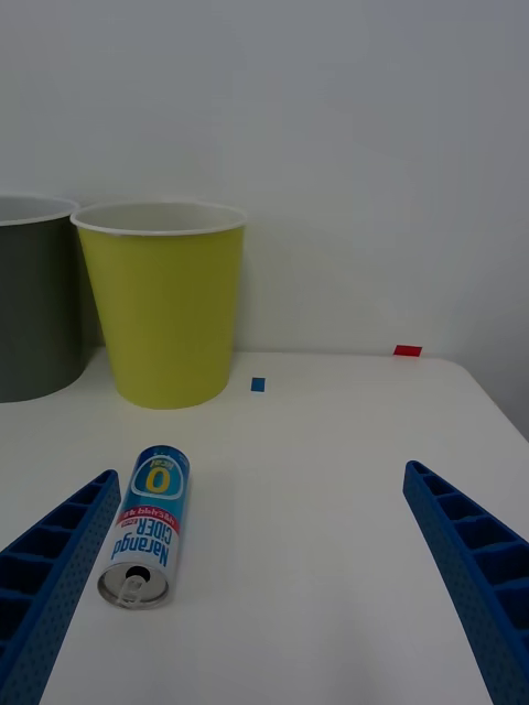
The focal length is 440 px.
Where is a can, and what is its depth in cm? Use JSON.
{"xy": [143, 530], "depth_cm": 32.6}
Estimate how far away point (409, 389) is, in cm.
63.0
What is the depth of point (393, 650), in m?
0.30
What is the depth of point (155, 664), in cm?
29.0
